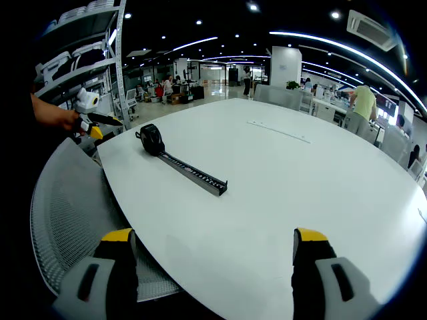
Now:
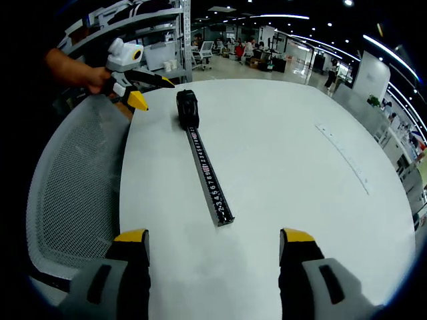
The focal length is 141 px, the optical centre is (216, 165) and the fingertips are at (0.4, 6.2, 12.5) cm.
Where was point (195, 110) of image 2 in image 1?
[159, 137]
